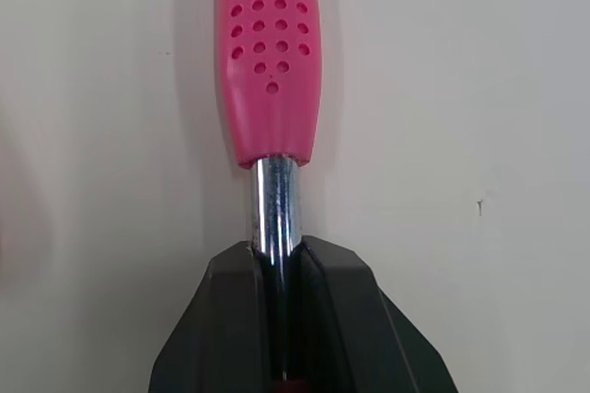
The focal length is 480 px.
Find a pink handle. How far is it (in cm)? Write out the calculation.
Pixel: (268, 8)
Edges: (218, 38), (318, 37)
Span in pixels = √((318 − 218)² + (38 − 37)²) = 100 px
True span ≈ 2.0 cm
Distance from the camera = focal length × true span / span in pixels = 480 × 2.0 / 100 = 9.6 cm
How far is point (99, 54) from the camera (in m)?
0.111
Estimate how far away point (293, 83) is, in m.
0.094
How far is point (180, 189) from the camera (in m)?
0.106
